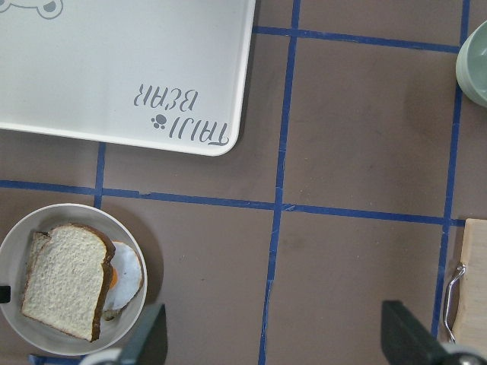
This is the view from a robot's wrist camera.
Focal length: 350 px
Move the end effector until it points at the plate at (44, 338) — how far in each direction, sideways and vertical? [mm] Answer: 279mm to the left, 182mm down
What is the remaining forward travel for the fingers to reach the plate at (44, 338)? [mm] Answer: 288mm
